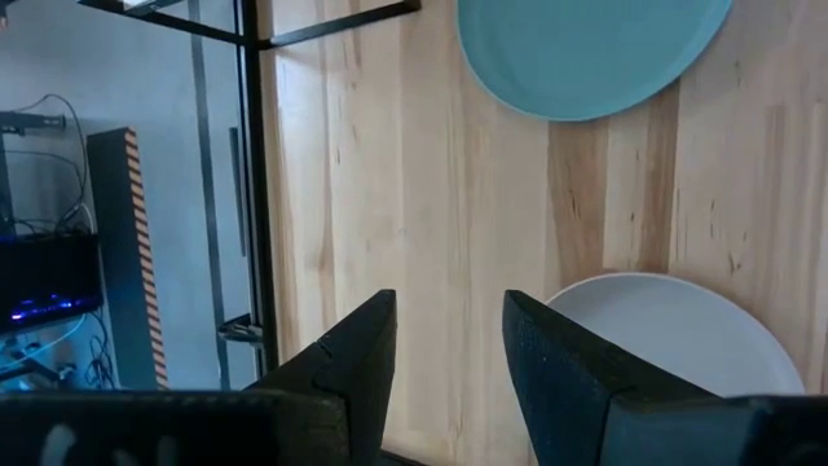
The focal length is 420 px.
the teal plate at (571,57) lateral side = right
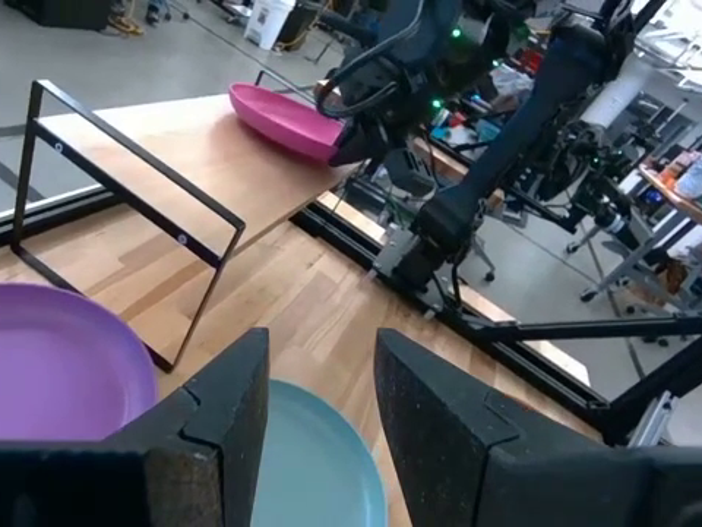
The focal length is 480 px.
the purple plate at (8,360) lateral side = left
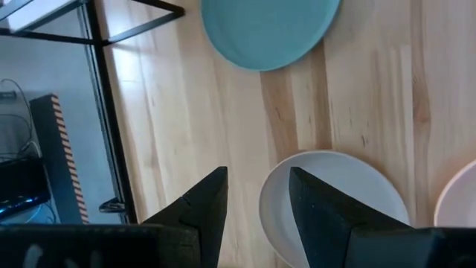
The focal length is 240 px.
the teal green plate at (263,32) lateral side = right
